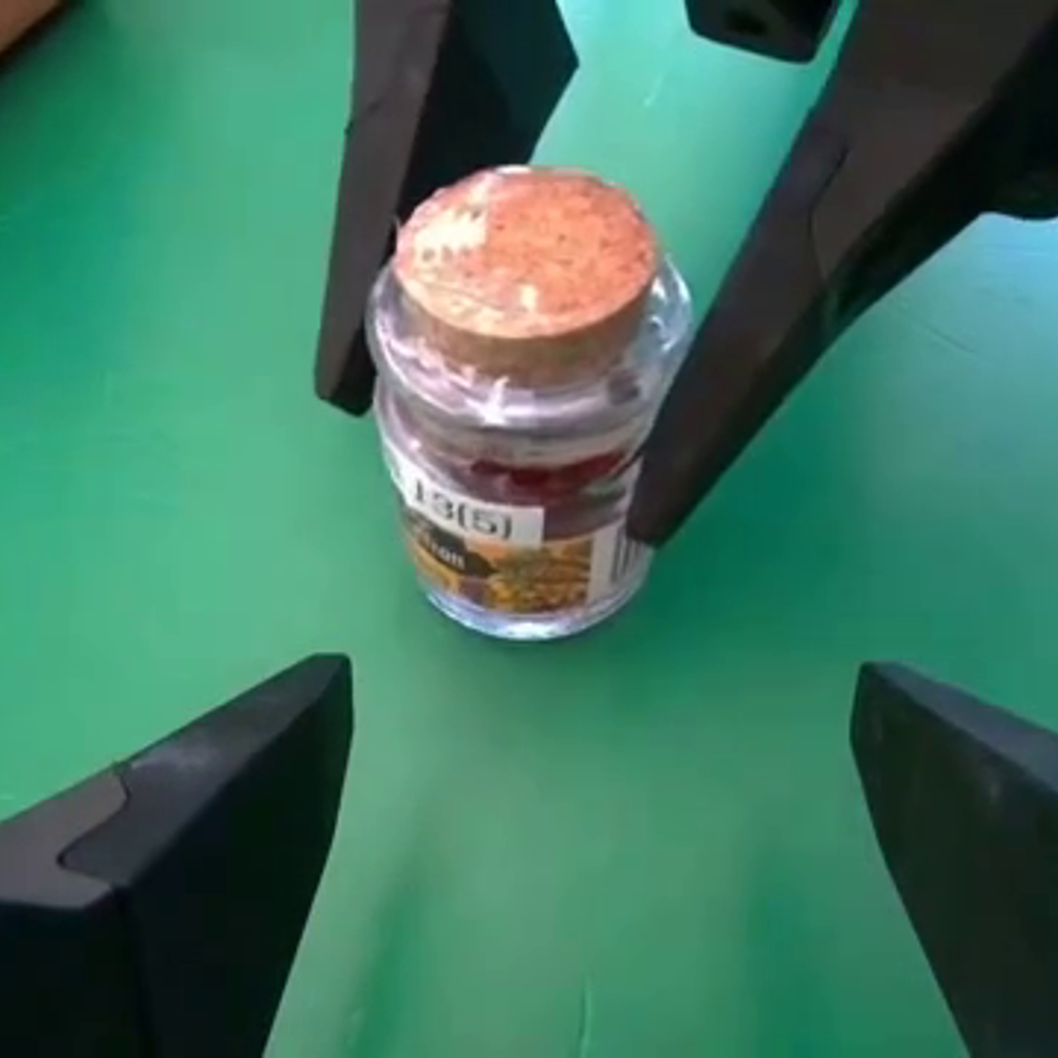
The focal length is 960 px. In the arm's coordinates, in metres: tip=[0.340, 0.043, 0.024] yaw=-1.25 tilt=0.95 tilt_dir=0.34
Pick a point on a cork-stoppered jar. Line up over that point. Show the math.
Cork-stoppered jar: at (521, 412)
Spot straight below the gripper: (596, 799)
Error right in the image ≈ -0.009 m
Error up in the image ≈ 0.022 m
Image right, in the arm's axes = (cos(yaw), sin(yaw)) = (cos(-1.25), sin(-1.25)) = (0.315, -0.949)
Image up, in the arm's axes = (-sin(yaw), cos(yaw)) = (0.949, 0.315)
Move = error right × image right + error up × image up = -0.009 × (0.315, -0.949) + 0.022 × (0.949, 0.315) = (0.018, 0.015) m
New position = tip + move = (0.340, 0.043) + (0.018, 0.015) = (0.358, 0.058) m
Distance to move = √(0.018² + 0.015²) = 0.023 m
Already lined up (within 0.02 m)? 0.023 ≥ 0.02, so no
